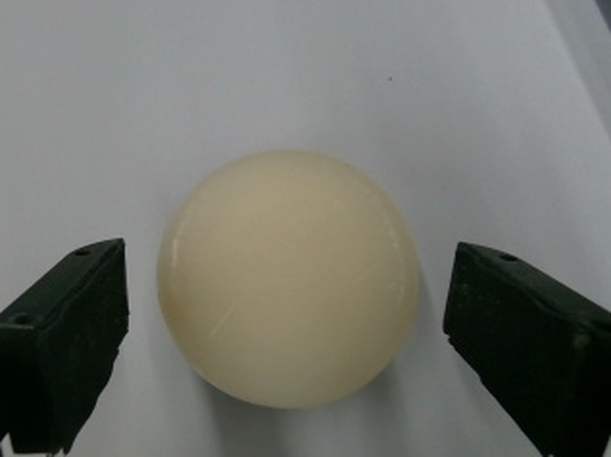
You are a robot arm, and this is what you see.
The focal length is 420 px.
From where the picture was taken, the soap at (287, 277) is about 9cm away.
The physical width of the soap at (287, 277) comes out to 6cm.
